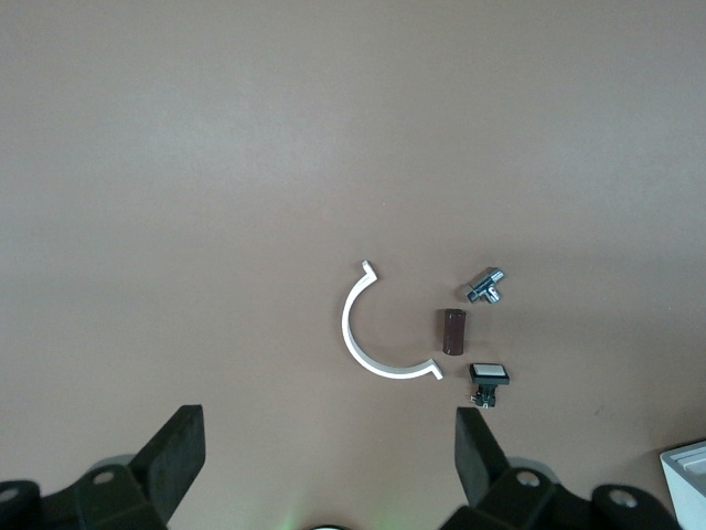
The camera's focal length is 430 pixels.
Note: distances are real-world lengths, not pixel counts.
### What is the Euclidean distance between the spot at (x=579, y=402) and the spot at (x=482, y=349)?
approx. 16.7cm

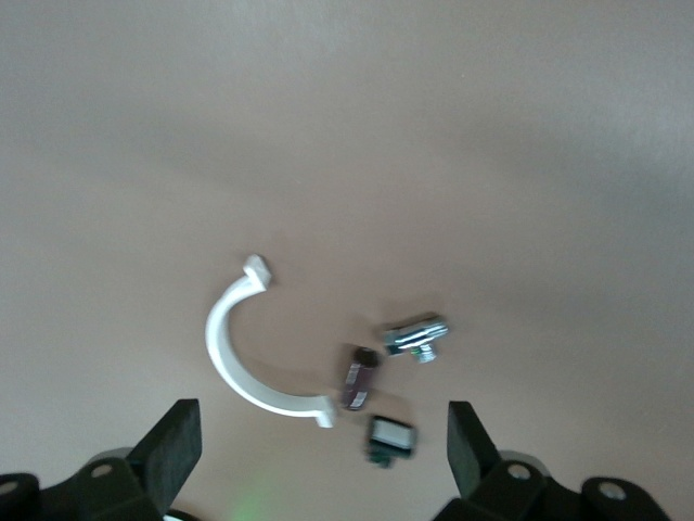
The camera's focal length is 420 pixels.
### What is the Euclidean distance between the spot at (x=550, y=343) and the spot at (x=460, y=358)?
approx. 8.3cm

